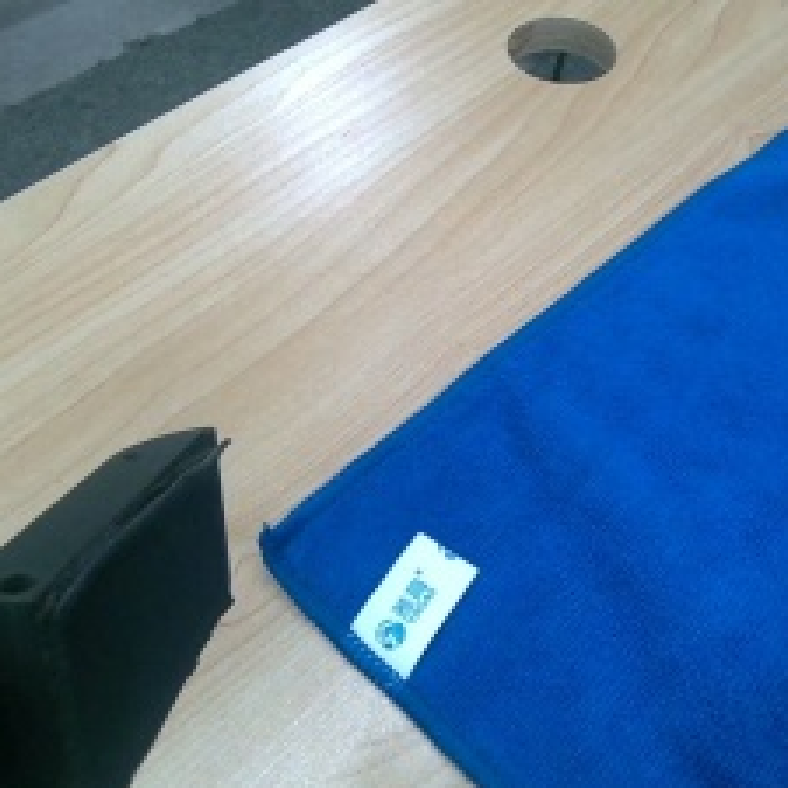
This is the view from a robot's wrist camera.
Prompt: Would the robot find the white tag narrow enough for its fingers, which open to 40 mm?
Response: yes

Prompt: For the blue cloth @ (x=663, y=688) to reach the location of the white tag @ (x=429, y=576), what distances along the camera's left/right, up/down and forward/back are needed? Give it in millimeters.
Response: 61 mm to the left; 26 mm up; 14 mm forward

